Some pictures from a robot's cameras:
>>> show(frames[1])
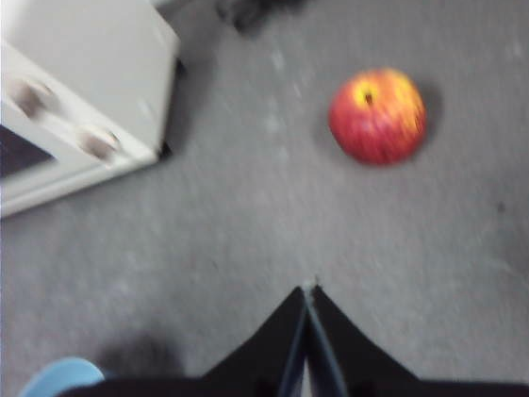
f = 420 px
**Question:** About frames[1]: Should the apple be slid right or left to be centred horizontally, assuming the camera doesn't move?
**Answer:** Left.

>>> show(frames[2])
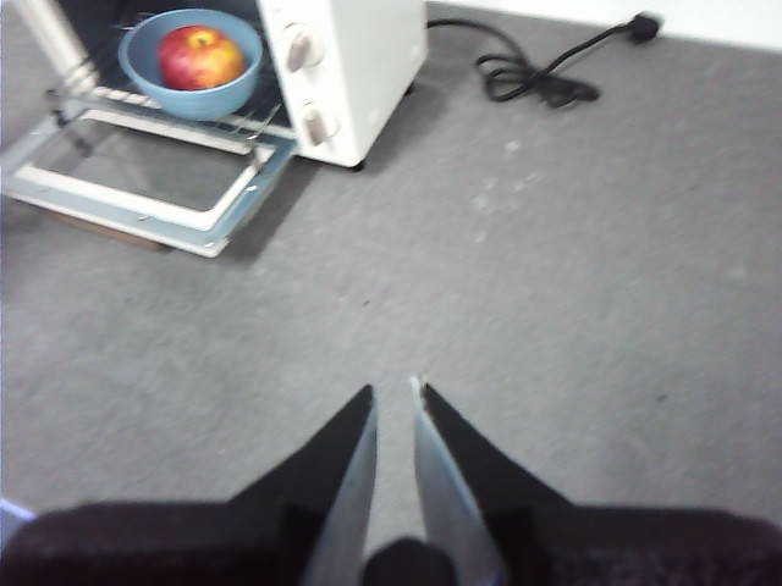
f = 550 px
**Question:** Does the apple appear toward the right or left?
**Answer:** Left.

